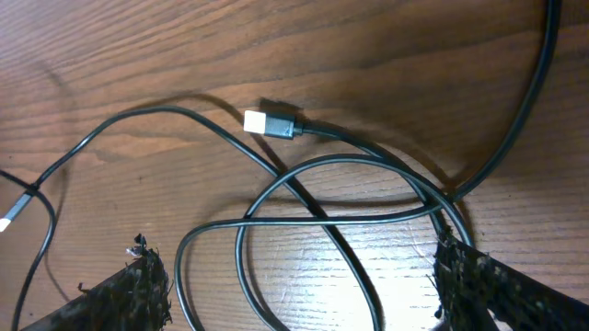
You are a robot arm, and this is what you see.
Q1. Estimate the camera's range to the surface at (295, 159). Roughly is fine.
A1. 0.18 m.

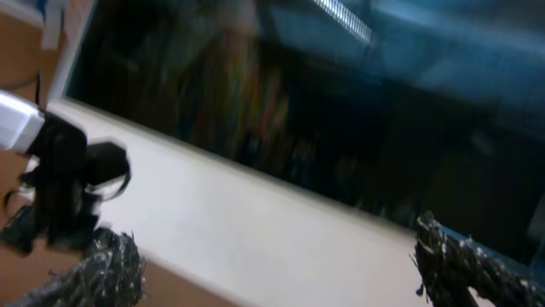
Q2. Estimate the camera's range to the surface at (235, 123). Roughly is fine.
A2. 0.90 m.

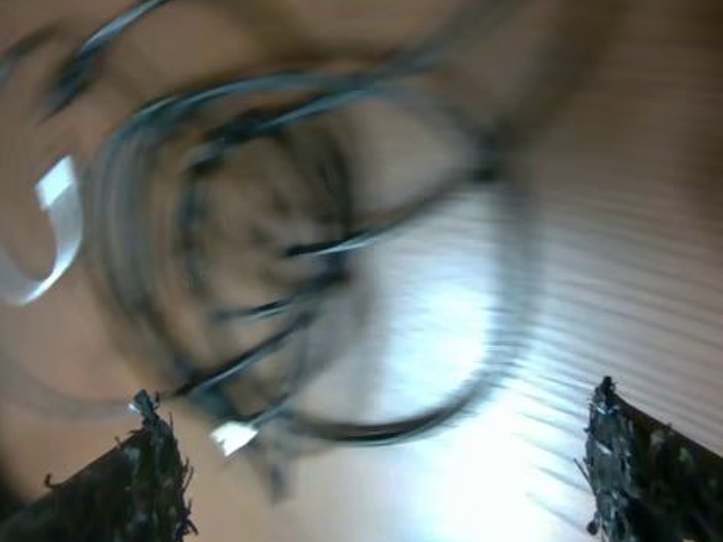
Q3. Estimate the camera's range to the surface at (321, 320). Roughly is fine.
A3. 0.20 m.

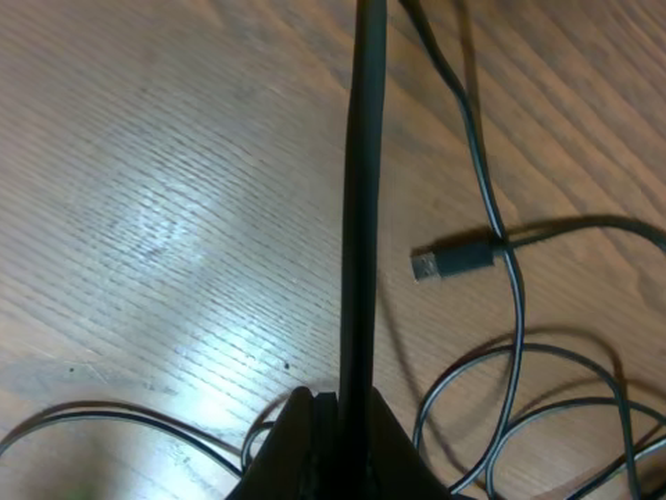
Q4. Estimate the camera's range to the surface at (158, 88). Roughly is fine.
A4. 0.19 m.

